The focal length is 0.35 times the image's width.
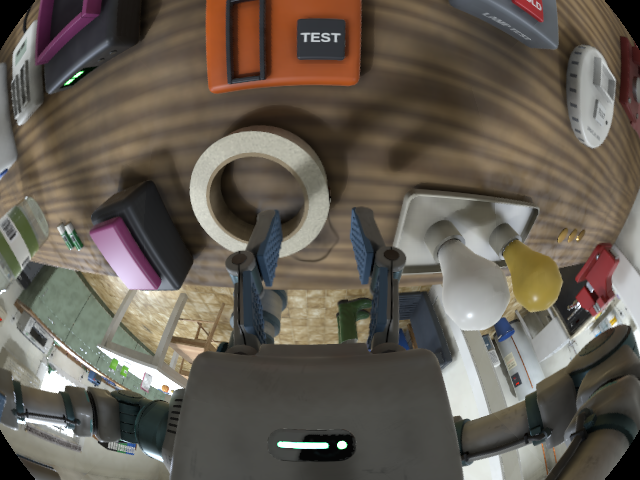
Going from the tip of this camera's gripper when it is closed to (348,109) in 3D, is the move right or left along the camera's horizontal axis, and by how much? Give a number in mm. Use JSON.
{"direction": "right", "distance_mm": 23}

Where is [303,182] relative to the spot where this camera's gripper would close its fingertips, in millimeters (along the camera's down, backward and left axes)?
(-38, -18, 9)

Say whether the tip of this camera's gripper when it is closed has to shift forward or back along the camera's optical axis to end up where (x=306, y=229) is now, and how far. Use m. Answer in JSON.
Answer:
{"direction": "forward", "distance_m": 0.044}

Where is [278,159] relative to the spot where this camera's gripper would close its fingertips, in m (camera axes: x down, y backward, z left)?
(-0.052, -0.007, 0.026)

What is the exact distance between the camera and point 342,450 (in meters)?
0.03

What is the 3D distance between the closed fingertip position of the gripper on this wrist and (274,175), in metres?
0.07

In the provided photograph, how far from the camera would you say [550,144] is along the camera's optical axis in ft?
0.46

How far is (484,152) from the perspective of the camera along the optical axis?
158mm

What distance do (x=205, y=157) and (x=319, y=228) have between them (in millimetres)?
104

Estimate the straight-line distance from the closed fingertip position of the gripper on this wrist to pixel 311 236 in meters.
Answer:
0.05

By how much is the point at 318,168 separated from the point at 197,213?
4.19 inches

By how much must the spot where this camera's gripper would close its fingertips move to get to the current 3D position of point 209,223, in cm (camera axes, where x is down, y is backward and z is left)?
(-1.2, -3.7, 9.1)

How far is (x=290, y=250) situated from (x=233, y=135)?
0.346 feet

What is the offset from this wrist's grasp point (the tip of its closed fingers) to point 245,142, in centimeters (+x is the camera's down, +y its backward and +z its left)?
(-6.3, 0.1, 4.7)

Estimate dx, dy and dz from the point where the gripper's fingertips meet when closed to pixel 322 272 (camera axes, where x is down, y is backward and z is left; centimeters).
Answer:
(3.8, -11.0, -0.5)

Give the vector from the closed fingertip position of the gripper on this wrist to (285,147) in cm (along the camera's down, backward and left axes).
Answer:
(-5.9, -0.2, 2.0)

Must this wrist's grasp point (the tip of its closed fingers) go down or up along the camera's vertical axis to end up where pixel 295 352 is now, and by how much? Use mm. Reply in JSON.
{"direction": "down", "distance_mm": 34}

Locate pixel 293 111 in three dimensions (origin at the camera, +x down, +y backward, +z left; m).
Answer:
(-0.094, -0.145, 0.019)

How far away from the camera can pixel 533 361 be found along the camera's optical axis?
5.772 feet

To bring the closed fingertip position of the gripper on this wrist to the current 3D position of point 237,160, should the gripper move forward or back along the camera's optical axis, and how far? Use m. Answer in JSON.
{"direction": "forward", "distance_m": 0.030}
